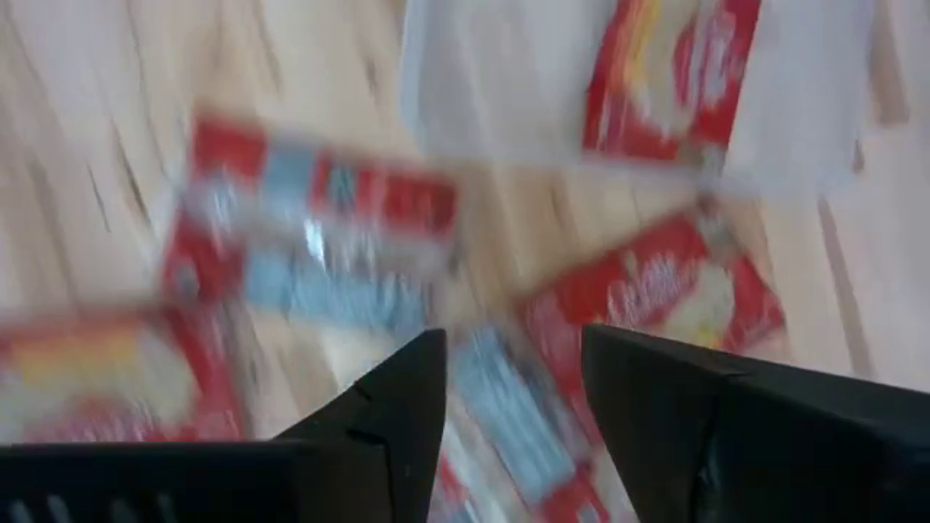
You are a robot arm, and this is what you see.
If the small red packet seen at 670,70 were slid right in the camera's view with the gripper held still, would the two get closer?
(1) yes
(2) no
(2) no
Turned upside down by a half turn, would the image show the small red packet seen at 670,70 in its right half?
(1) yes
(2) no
(2) no
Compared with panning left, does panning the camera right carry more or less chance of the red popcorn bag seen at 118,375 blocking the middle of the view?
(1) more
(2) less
(2) less
